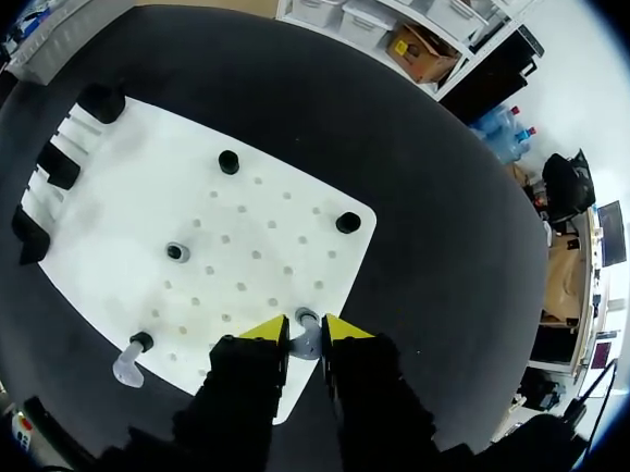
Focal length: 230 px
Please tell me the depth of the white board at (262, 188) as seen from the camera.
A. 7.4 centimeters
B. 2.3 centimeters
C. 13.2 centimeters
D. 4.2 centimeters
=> C.
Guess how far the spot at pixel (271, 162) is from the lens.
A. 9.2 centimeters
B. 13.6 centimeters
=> B.
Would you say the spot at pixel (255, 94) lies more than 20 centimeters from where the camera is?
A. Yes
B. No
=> B.
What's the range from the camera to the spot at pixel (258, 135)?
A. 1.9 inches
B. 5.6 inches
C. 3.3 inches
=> B.
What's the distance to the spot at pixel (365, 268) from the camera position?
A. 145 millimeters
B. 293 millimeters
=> A.
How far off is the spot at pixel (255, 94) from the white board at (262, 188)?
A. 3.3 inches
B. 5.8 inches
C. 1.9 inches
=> A.
